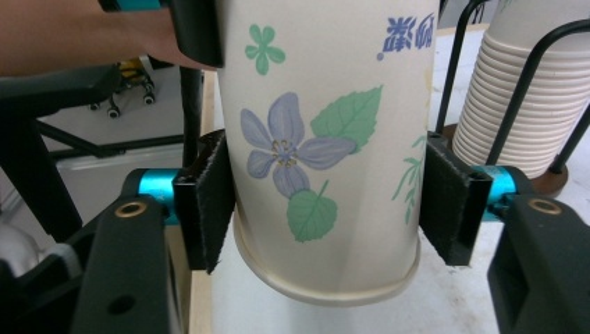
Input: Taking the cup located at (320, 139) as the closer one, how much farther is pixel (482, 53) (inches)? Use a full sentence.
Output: The additional distance from the camera to pixel (482, 53), beyond the cup located at (320, 139), is 5 inches.
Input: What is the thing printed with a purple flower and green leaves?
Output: It's a white paper cup.
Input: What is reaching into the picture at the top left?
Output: A person's bare arm
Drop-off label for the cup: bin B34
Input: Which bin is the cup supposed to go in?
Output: Bin B34
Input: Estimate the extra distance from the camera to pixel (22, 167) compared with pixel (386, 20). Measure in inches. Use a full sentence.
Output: Along the viewing axis, pixel (22, 167) lies beyond pixel (386, 20) by 13 inches.
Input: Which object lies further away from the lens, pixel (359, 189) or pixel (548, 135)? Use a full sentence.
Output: Of pixel (359, 189) and pixel (548, 135), the one farther from the camera is pixel (548, 135).
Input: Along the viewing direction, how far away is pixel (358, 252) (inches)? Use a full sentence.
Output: In camera coordinates, pixel (358, 252) has a depth of 3 inches.
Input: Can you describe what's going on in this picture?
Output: A gripper with black jaws and bright blue bands is holding a white paper cup with a floral print over a pale tabletop. More white cups are stacked in a black wire holder on the right. A bare arm and some dark furniture can be seen on the left.
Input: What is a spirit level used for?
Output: It shows whether a surface is perfectly horizontal or vertical.
